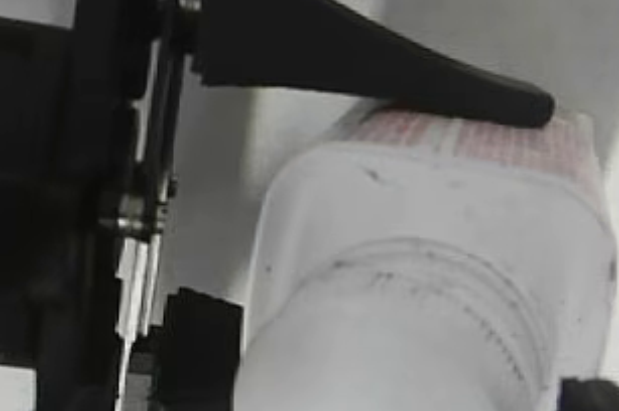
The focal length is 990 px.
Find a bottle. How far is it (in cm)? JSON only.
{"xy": [434, 264], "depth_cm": 13.1}
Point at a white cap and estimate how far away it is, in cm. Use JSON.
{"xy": [390, 387], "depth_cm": 12.3}
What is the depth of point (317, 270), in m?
0.14
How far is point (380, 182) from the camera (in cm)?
14.6
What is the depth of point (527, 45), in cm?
23.3
